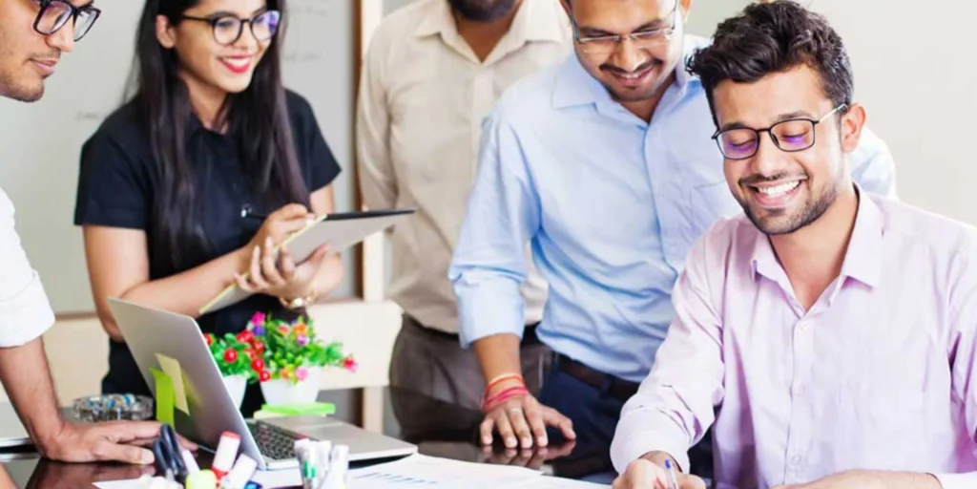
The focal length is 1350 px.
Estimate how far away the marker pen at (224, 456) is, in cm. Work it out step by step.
Edges: (233, 432), (218, 481)
True size parallel to the image plane ≈ 6.2 cm
Apparent size = √((233 - 218)² + (481 - 432)²) = 51 px
Distance = focal length · true size / apparent size = 1350 · 6.2 / 51 = 164.1 cm
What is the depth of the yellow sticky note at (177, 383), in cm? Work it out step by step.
Edges: (166, 355), (189, 414)
True size parallel to the image plane ≈ 10.7 cm
Apparent size = √((189 - 166)² + (414 - 355)²) = 63 px
Distance = focal length · true size / apparent size = 1350 · 10.7 / 63 = 229.3 cm
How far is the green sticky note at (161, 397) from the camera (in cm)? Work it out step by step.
Edges: (161, 370), (165, 423)
True size parallel to the image plane ≈ 9.3 cm
Apparent size = √((165 - 161)² + (423 - 370)²) = 53 px
Distance = focal length · true size / apparent size = 1350 · 9.3 / 53 = 236.9 cm
